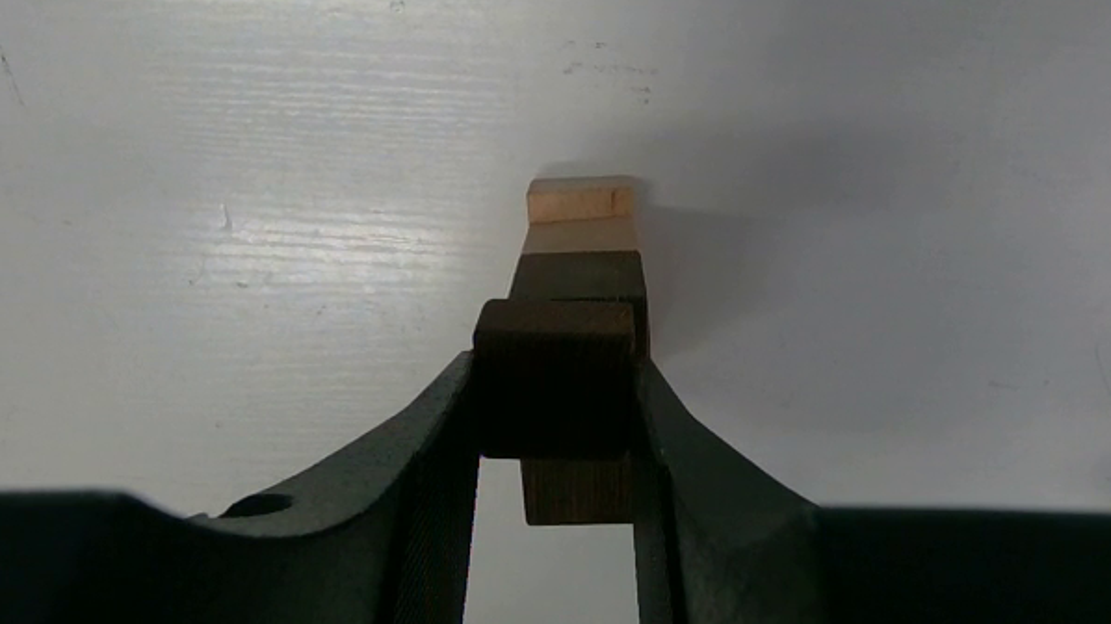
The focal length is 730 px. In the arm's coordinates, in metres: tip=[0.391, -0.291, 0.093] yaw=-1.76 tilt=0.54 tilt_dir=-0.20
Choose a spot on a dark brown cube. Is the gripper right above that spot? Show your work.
Dark brown cube: pixel (556, 394)
Spot straight below the gripper: (557, 364)
Error right in the image ≈ 0.000 m
Error up in the image ≈ -0.002 m
Image right, in the arm's axes = (cos(yaw), sin(yaw)) = (cos(-1.76), sin(-1.76)) = (-0.188, -0.982)
Image up, in the arm's axes = (-sin(yaw), cos(yaw)) = (0.982, -0.188)
Move = error right × image right + error up × image up = 0.000 × (-0.188, -0.982) + (-0.002) × (0.982, -0.188) = (-0.002, 0.000) m
Target = tip + move = (0.391, -0.291) + (-0.002, 0.000) = (0.389, -0.291) m
Length of the move = √((-0.002)² + 0.000²) = 0.002 m
Lined up (within 0.02 m)? 0.002 < 0.02, so yes
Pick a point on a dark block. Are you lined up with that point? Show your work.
Dark block: pixel (580, 279)
Spot straight below the gripper: (557, 364)
Error right in the image ≈ 0.005 m
Error up in the image ≈ 0.010 m
Image right, in the arm's axes = (cos(yaw), sin(yaw)) = (cos(-1.76), sin(-1.76)) = (-0.188, -0.982)
Image up, in the arm's axes = (-sin(yaw), cos(yaw)) = (0.982, -0.188)
Move = error right × image right + error up × image up = 0.005 × (-0.188, -0.982) + 0.010 × (0.982, -0.188) = (0.009, -0.007) m
Target = tip + move = (0.391, -0.291) + (0.009, -0.007) = (0.400, -0.298) m
Length of the move = √(0.009² + (-0.007)²) = 0.011 m
Lined up (within 0.02 m)? 0.011 < 0.02, so yes
